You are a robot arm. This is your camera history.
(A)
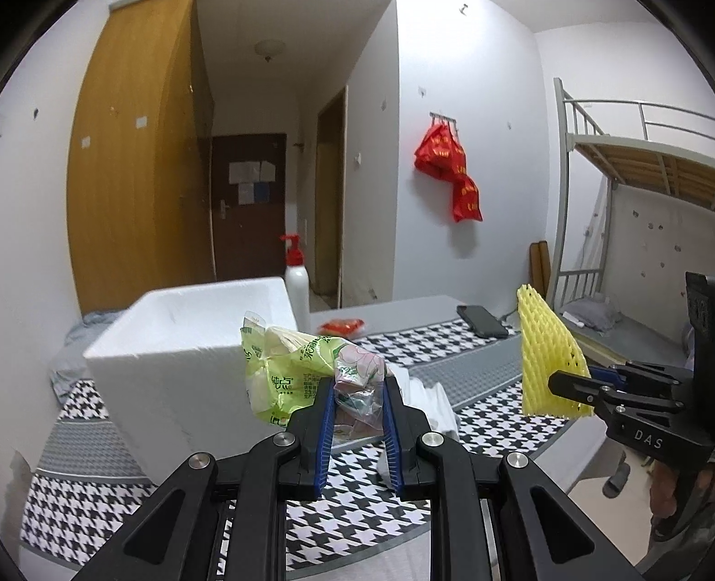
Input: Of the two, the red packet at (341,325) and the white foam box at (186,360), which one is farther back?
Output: Of the red packet at (341,325) and the white foam box at (186,360), the camera is farther from the red packet.
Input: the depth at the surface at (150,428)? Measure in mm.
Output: The camera is separated from the surface at (150,428) by 161 mm.
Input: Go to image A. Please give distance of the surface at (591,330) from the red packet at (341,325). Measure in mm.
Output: The Euclidean distance from the surface at (591,330) to the red packet at (341,325) measures 1463 mm.
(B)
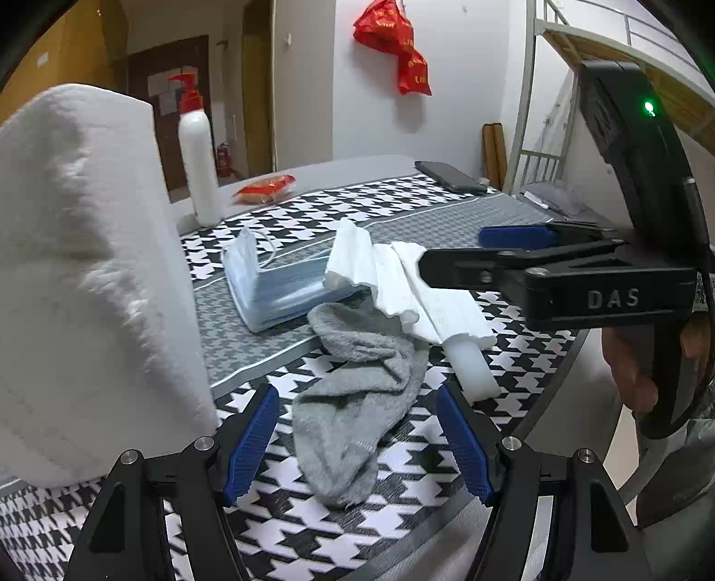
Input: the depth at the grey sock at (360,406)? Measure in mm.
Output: The grey sock at (360,406) has a depth from the camera of 130 mm.
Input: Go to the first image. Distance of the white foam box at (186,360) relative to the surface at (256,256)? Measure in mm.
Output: In the real scene, the surface at (256,256) and the white foam box at (186,360) are separated by 3911 mm, point to point.
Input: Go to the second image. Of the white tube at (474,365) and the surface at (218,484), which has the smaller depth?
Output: Weighing the white tube at (474,365) against the surface at (218,484) for camera distance, the nearer is the surface at (218,484).
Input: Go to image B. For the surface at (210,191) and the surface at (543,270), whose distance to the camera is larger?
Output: Measured from the camera, the farther of the surface at (210,191) and the surface at (543,270) is the surface at (210,191).
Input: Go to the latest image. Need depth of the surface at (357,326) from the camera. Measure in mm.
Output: The surface at (357,326) appears at a camera distance of 162 mm.
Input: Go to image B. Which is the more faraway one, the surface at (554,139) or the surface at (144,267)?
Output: When the surface at (554,139) and the surface at (144,267) are compared by camera distance, the farther is the surface at (554,139).
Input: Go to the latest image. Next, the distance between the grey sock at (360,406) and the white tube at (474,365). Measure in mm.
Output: The direct distance between the grey sock at (360,406) and the white tube at (474,365) works out to 73 mm.
